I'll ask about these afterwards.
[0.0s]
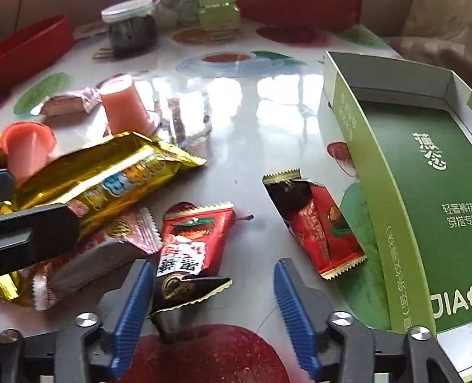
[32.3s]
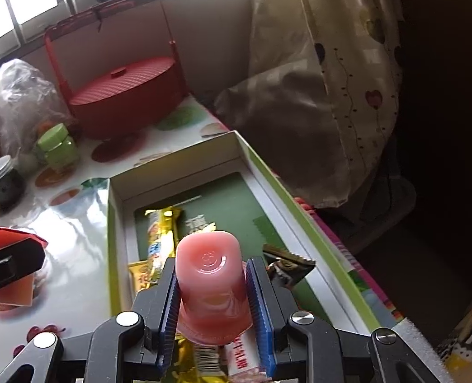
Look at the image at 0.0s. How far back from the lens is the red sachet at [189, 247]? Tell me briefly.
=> Maybe 0.119 meters.
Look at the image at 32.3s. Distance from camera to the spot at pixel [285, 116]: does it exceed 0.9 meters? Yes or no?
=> No.
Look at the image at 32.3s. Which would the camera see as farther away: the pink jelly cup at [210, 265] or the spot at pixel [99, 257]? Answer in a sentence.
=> It would be the spot at pixel [99, 257].
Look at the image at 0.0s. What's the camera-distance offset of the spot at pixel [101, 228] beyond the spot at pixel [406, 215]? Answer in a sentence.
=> The spot at pixel [101, 228] is farther by 0.021 meters.
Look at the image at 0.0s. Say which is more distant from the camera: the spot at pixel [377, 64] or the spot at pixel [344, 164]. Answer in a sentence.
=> That's the spot at pixel [377, 64].
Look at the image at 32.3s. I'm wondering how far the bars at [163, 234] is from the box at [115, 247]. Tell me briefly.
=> Somewhere around 0.049 meters.
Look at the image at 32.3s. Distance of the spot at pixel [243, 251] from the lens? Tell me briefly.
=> Approximately 0.218 meters.
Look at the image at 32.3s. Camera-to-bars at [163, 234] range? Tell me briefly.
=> Maybe 0.203 meters.
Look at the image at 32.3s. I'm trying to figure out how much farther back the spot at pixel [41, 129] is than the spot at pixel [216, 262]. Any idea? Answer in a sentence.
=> The spot at pixel [41, 129] is farther by 0.304 meters.
